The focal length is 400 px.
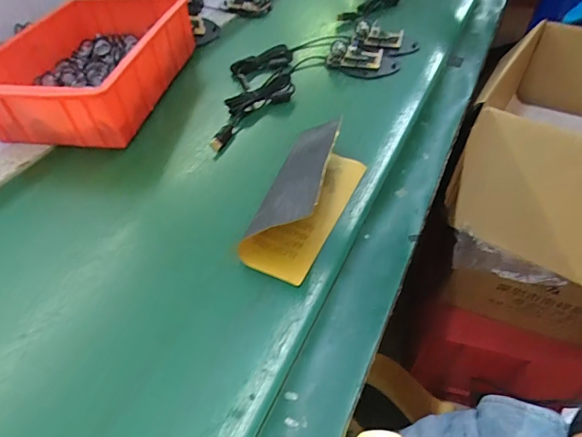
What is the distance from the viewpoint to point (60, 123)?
477 millimetres

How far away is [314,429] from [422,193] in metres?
0.255

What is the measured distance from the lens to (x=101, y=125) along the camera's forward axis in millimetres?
470

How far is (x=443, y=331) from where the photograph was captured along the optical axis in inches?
31.42

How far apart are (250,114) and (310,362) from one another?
14.07 inches

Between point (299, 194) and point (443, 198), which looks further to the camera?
point (443, 198)

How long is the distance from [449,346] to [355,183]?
0.514m

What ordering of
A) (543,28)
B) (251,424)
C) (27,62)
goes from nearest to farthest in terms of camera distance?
1. (251,424)
2. (27,62)
3. (543,28)

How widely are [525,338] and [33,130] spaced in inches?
34.26

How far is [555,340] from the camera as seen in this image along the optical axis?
0.742 meters

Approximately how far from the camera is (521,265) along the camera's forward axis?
1.808 ft

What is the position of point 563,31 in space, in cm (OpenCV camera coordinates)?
(47.3, -32.4, 70.1)

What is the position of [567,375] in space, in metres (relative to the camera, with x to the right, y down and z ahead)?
(0.520, 0.294, 0.759)

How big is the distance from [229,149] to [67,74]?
27.8 cm

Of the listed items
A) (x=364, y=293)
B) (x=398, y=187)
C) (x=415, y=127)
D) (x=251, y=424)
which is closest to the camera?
(x=251, y=424)

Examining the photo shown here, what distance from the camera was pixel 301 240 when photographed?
1.269 ft

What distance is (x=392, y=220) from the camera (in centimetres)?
39.9

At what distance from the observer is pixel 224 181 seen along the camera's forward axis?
586 millimetres

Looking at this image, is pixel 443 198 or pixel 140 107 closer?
pixel 140 107

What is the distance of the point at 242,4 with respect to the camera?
0.783 meters

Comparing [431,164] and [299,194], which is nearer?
[299,194]

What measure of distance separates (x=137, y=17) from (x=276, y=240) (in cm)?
48.8

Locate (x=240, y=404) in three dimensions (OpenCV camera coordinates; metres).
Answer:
(-0.036, 0.133, 0.289)
